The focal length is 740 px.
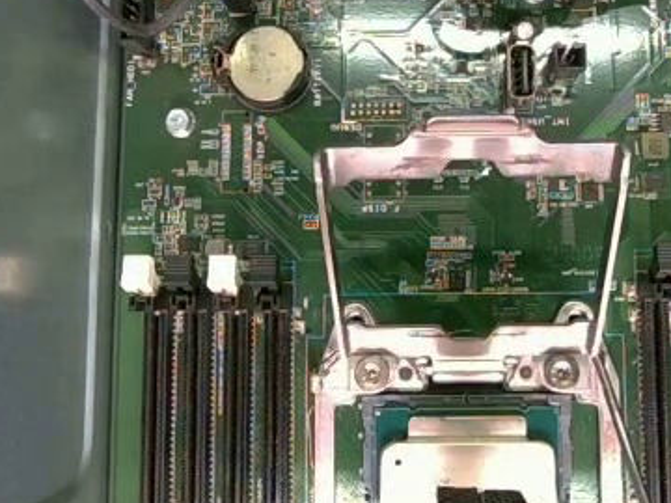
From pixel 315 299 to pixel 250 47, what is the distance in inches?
2.64

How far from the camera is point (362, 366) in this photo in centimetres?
18.3

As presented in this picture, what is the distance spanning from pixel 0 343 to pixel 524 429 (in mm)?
116

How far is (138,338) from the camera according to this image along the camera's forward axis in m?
0.20

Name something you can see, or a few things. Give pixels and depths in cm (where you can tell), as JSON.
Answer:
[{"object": "cpu cover", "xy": [472, 140]}, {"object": "coin battery", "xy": [271, 67], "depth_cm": 19.0}]

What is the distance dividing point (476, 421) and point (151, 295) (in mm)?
84

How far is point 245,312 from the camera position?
188 millimetres

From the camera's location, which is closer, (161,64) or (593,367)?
(593,367)

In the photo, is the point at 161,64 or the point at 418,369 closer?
the point at 418,369

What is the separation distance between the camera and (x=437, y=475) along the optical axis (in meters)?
0.18

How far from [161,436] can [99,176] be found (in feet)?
0.22

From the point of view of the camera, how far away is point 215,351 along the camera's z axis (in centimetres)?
19.2

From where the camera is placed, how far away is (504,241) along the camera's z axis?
185mm

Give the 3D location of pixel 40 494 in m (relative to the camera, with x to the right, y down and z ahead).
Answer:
(-0.063, 0.053, 0.171)

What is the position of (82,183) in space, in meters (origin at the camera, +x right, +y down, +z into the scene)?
(-0.062, -0.017, 0.190)

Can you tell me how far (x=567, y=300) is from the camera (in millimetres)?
182

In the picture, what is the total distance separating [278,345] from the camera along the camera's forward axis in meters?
0.19
